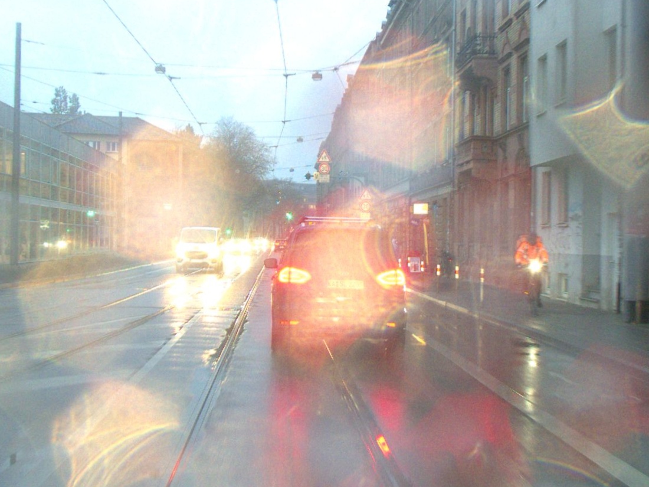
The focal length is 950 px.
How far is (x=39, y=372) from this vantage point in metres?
10.5

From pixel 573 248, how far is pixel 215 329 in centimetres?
1467

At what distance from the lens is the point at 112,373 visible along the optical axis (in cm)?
1056

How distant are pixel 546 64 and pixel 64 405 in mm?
19350

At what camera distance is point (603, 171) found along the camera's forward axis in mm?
23272

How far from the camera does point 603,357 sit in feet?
42.9

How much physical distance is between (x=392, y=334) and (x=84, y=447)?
18.1ft

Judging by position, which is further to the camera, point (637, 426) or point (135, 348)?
point (135, 348)

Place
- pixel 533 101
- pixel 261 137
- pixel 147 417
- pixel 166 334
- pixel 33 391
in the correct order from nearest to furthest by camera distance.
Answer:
pixel 147 417 → pixel 33 391 → pixel 166 334 → pixel 533 101 → pixel 261 137

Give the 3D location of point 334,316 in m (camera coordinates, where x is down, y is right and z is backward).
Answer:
(0.86, 0.13, -11.88)

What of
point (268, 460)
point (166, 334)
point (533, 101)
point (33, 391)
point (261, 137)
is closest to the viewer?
point (33, 391)

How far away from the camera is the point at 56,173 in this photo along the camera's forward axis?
53.8 metres

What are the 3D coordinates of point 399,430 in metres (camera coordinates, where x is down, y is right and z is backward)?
(2.21, 0.92, -11.82)

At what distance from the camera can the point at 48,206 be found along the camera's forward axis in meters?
51.5

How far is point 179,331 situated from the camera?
15896 millimetres

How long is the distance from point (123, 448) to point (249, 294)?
4995 mm

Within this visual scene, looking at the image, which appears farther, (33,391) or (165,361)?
(165,361)

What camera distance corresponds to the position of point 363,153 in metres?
53.3

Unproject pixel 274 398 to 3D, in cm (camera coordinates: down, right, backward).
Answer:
(183, -61, -1181)

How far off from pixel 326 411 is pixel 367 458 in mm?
746

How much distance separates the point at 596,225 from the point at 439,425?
42.6 feet

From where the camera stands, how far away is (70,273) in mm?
35441

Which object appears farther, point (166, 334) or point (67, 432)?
point (166, 334)
